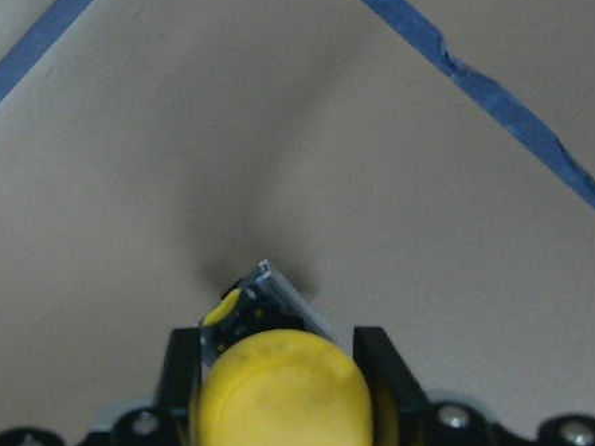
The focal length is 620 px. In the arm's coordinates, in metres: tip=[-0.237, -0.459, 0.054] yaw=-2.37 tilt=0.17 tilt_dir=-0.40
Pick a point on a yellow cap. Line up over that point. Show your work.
Yellow cap: at (282, 403)
Going straight down, the gripper lands at: (277, 366)
Offset right in the image: about 0.001 m
Offset up in the image: about -0.001 m
Image right, in the arm's axes = (cos(yaw), sin(yaw)) = (cos(-2.37), sin(-2.37)) = (-0.717, -0.697)
Image up, in the arm's axes = (-sin(yaw), cos(yaw)) = (0.697, -0.717)
Move = offset right * image right + offset up * image up = 0.001 * (-0.717, -0.697) + (-0.001) * (0.697, -0.717) = (-0.001, 0.000) m
New position = tip + move = (-0.237, -0.459) + (-0.001, 0.000) = (-0.238, -0.459) m
Length of the move = sqrt((-0.001)^2 + 0.000^2) = 0.001 m
Lined up to begin with (within 0.02 m)? 0.001 < 0.02, so yes
